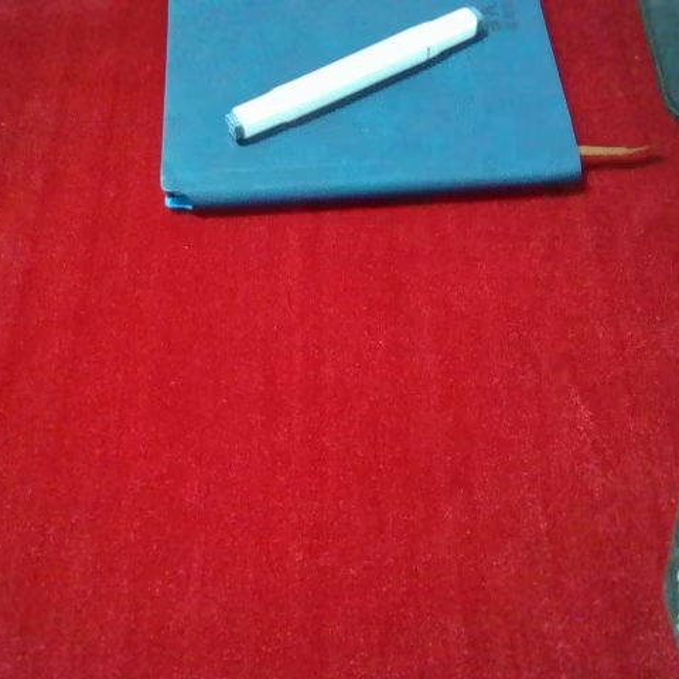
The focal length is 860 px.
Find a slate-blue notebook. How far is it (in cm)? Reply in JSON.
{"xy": [478, 119], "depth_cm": 44.5}
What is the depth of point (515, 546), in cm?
34.5
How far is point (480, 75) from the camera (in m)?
0.460
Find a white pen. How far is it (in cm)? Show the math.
Position in the image: (419, 43)
Edges: (348, 57), (362, 89)
Apparent size = sqrt((362 - 348)^2 + (89 - 57)^2) = 35 px
Real size: about 1.8 cm
Distance = focal length * real size / apparent size = 860 * 1.8 / 35 = 44.2 cm
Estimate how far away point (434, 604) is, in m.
0.336
